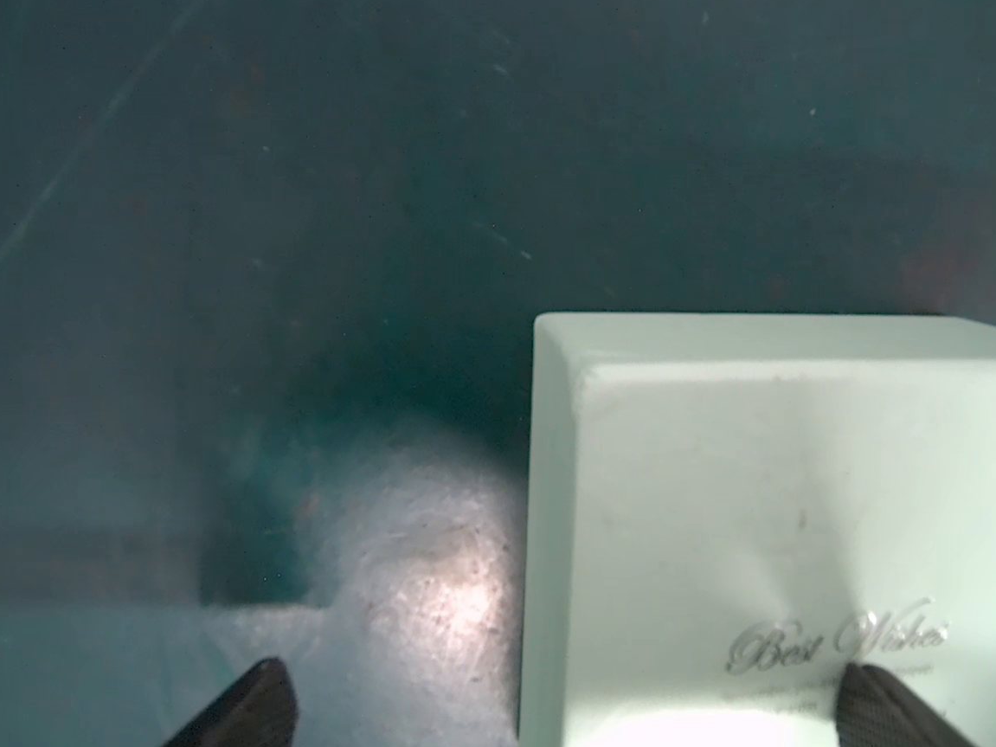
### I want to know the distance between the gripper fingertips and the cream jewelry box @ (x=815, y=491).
It's 5.1 centimetres.

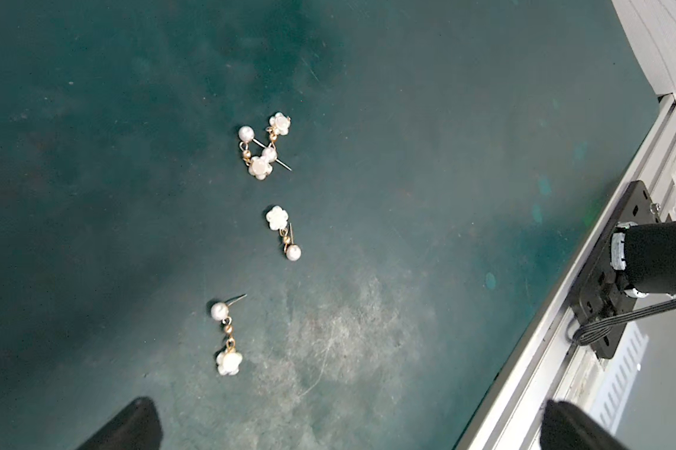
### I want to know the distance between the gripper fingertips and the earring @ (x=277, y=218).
It's 13.3 centimetres.

